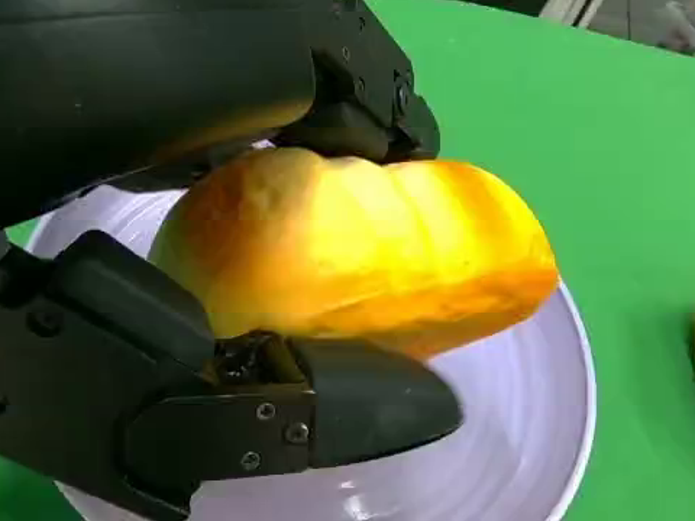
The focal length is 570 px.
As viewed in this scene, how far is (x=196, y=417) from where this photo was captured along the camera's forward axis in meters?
0.09

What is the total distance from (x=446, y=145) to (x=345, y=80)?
210 mm

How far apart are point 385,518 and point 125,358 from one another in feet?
0.39

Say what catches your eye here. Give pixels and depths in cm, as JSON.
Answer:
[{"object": "roll", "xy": [362, 249], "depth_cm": 11.3}]

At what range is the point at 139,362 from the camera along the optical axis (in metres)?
0.08

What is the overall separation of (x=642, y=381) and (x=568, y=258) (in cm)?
6.8

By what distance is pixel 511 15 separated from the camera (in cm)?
47.4

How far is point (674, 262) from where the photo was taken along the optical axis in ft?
1.00

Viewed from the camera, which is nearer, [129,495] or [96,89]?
[96,89]

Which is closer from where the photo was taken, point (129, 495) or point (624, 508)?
point (129, 495)

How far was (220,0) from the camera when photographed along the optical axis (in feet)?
0.24

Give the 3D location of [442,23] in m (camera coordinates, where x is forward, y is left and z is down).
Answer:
(0.428, -0.070, -0.177)

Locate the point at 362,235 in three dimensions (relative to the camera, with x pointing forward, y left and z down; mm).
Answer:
(114, -3, -5)

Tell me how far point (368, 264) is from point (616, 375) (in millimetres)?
175

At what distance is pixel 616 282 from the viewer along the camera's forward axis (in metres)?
0.28

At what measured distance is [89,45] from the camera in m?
0.06

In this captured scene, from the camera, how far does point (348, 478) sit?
179 mm

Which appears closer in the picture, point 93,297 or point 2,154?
point 2,154
